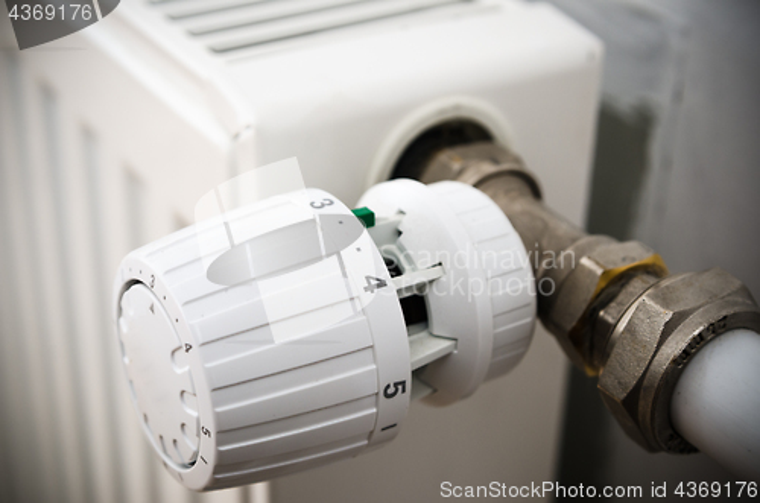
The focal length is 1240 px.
Please work out how wide the white plastic housing located at (313, 325) is.
[1] 2.0 inches
[2] 3.2 inches

[1] 2.0 inches

What depth would a depth sensor at the camera report for the pipe nut located at (589, 287)?
[1] 17.1 inches
[2] 10.5 inches

[2] 10.5 inches

